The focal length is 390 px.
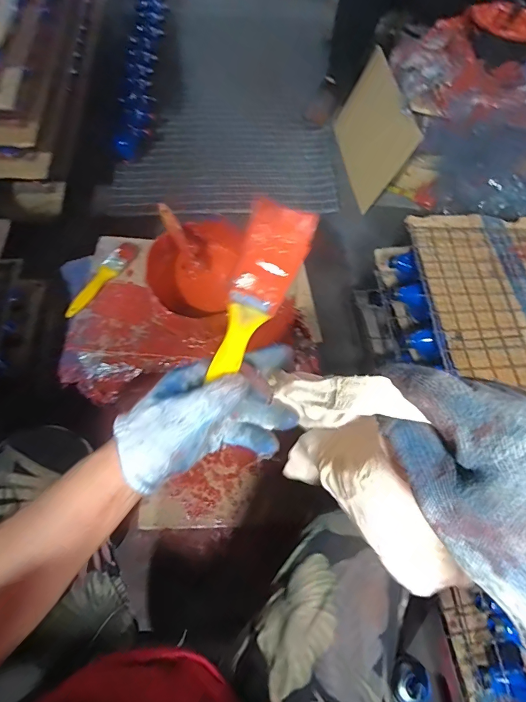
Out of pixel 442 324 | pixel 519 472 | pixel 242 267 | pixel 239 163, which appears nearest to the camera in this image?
pixel 519 472

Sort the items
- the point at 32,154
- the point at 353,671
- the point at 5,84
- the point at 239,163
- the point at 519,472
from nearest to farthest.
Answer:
1. the point at 519,472
2. the point at 353,671
3. the point at 5,84
4. the point at 32,154
5. the point at 239,163

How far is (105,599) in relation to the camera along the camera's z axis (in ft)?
1.42

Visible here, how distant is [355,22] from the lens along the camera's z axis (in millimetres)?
1241

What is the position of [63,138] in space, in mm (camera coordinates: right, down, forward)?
(-572, -609, 1120)

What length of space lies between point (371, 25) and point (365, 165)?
466mm

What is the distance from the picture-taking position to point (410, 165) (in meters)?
1.23

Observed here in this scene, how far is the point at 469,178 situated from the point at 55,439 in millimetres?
1273

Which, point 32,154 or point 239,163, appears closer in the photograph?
point 32,154

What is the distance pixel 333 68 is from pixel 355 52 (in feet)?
0.28

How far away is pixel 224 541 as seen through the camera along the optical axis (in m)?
0.79

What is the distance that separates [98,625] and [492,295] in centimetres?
76.6

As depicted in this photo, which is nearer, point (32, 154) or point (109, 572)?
point (109, 572)

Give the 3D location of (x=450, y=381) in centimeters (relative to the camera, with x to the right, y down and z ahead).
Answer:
(9.3, 1.5, 19.4)

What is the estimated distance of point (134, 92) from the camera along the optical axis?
4.317 ft

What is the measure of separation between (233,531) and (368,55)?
1.50m

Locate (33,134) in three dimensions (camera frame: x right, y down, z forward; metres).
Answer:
(-0.555, -0.524, 0.945)

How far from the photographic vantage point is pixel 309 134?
1.41 meters

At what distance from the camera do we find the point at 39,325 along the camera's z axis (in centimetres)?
93.8

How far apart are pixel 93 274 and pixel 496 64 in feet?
3.67

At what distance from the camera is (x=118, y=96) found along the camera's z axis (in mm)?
1310

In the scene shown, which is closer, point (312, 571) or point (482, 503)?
point (482, 503)

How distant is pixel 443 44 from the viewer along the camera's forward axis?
1.00 metres
